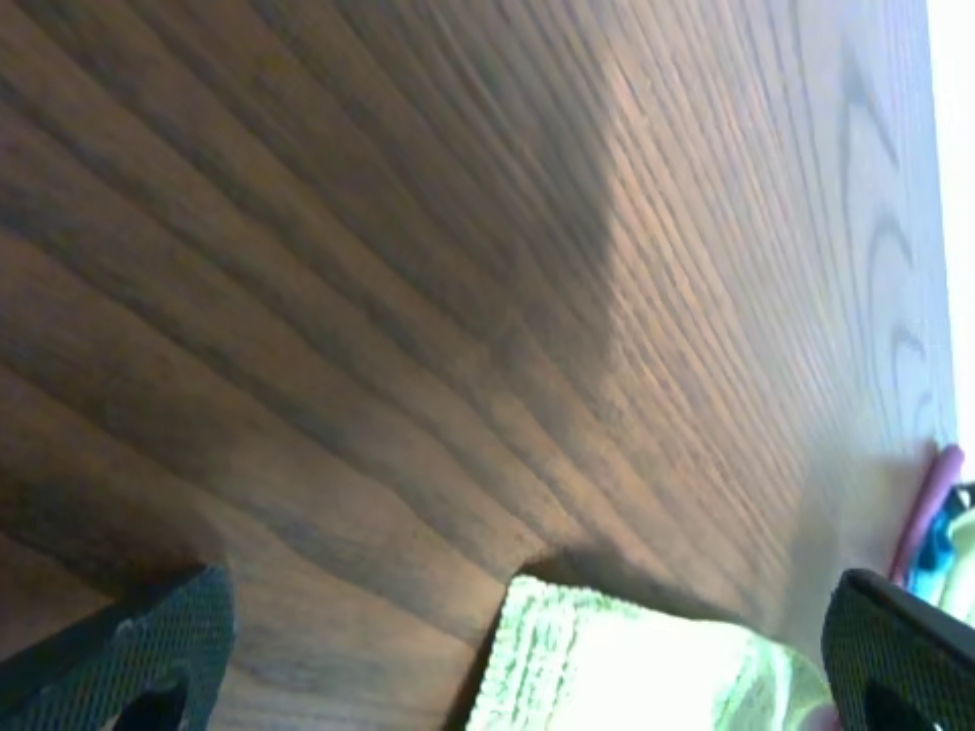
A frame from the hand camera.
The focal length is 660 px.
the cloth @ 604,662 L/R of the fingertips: Right
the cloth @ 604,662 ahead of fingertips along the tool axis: 6 cm
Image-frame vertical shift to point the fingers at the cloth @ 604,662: Down
